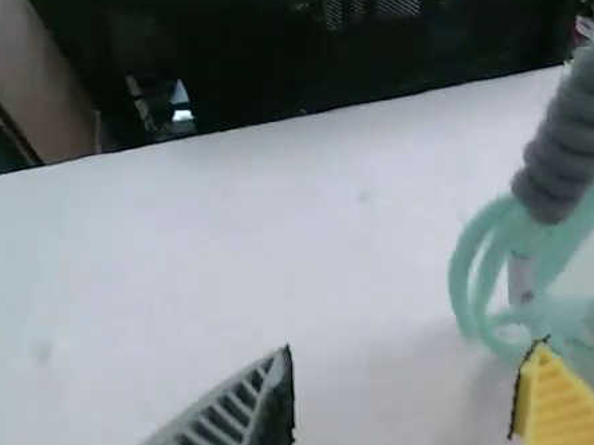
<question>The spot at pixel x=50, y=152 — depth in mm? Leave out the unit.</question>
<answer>1043</answer>
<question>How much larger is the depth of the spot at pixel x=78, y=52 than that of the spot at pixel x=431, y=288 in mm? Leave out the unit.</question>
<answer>988</answer>
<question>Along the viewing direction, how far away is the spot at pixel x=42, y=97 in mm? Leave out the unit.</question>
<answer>1096</answer>
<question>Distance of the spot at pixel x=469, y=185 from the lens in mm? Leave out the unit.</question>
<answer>407</answer>
